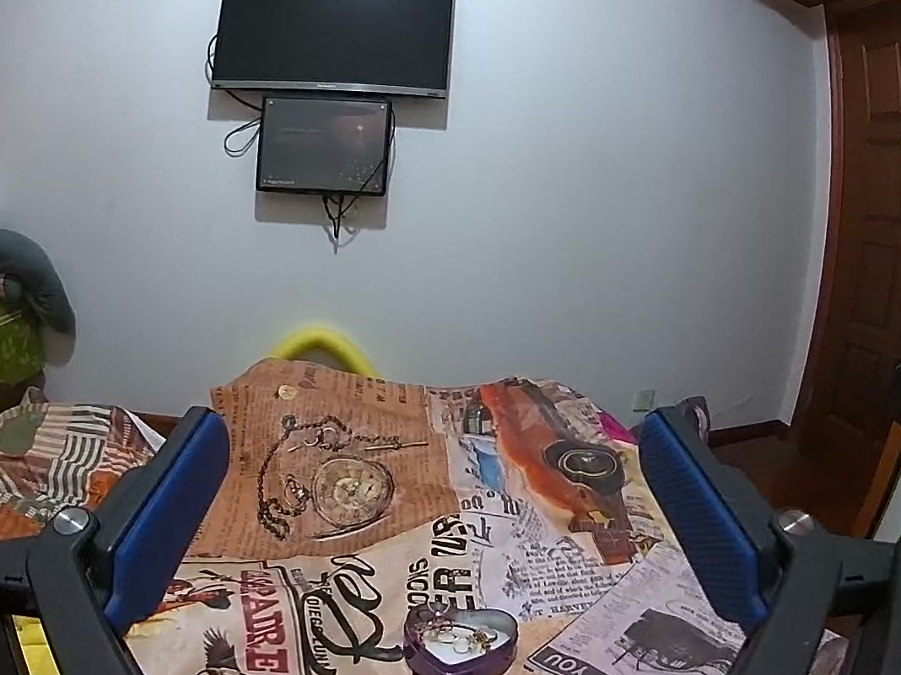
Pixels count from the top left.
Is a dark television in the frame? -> yes
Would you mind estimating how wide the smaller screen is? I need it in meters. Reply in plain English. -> The smaller screen has a width of 0.40 m.
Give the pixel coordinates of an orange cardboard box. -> I'd need a view that shows the orange cardboard box, and this one doesn't.
